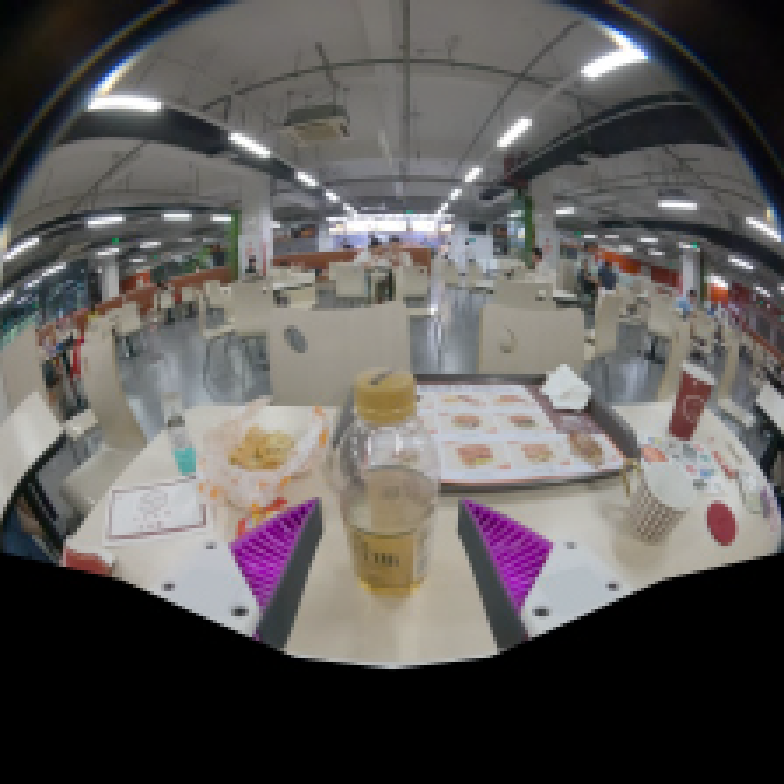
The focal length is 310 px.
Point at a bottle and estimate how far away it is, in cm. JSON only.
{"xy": [386, 470], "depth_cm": 14.2}
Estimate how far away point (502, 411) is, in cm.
45.9
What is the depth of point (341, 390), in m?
0.722
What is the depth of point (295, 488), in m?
0.325
